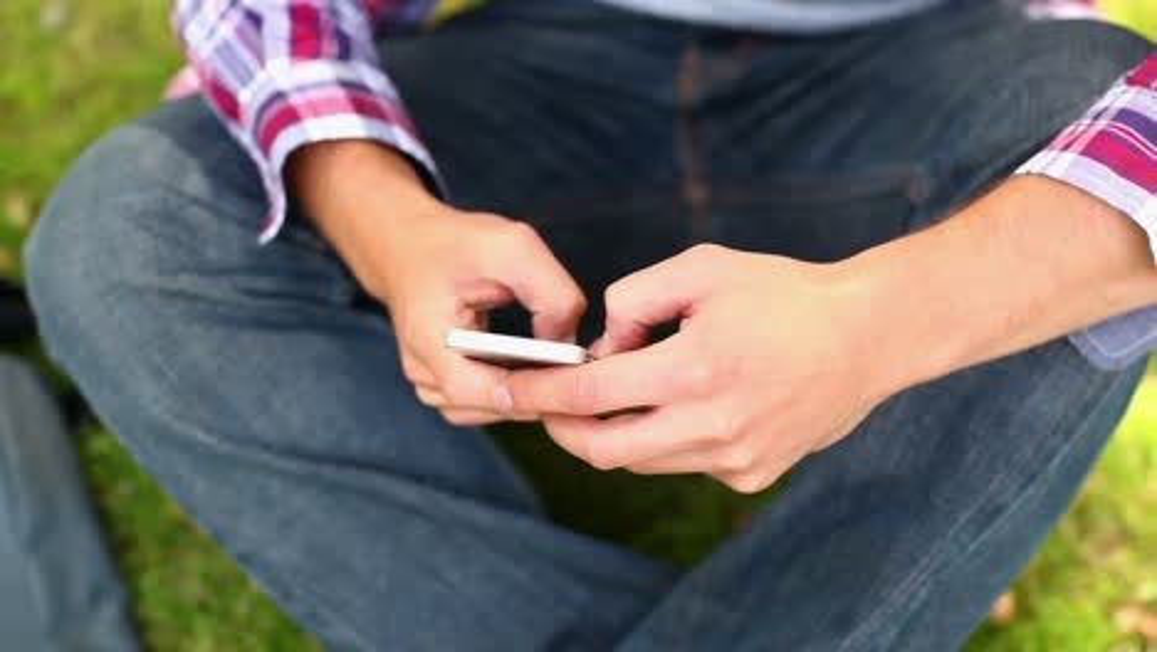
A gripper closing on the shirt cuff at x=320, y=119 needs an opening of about 98 mm.
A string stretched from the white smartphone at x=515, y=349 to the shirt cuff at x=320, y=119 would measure 249 mm.
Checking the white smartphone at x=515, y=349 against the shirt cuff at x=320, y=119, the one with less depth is the white smartphone.
